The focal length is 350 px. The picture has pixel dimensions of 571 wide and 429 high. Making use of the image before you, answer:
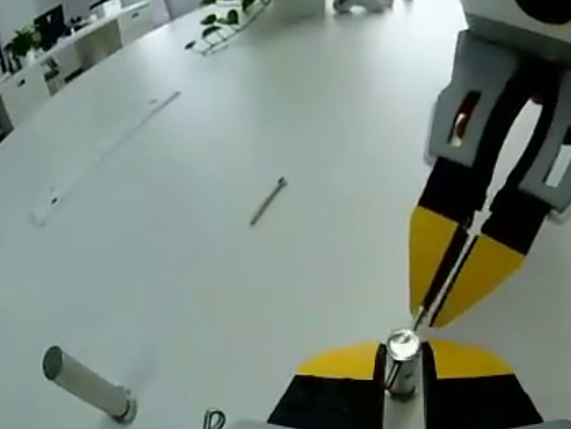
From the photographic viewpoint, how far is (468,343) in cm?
16.6

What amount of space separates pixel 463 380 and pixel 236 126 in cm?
36.2

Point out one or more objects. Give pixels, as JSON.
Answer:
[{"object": "short wire", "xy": [269, 202]}]

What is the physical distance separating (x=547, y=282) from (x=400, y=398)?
0.12m

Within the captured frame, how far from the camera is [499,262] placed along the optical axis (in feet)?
0.37

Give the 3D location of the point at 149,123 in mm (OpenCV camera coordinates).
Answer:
(-200, -120, 454)

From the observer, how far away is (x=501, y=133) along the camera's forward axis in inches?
4.97

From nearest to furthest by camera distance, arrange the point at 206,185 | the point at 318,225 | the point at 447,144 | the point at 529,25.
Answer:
the point at 529,25, the point at 447,144, the point at 318,225, the point at 206,185

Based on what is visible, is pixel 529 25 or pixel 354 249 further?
pixel 354 249

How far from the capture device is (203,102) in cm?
46.1

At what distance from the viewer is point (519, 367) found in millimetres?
145

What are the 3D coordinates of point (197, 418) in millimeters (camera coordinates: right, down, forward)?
(-61, 117, 174)

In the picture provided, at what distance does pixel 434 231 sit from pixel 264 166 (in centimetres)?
21.6

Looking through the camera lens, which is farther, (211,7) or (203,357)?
(211,7)

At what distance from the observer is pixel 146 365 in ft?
0.67

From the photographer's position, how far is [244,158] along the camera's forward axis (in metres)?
0.34

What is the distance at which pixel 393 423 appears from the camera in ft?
0.49

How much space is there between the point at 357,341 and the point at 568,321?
13.2cm
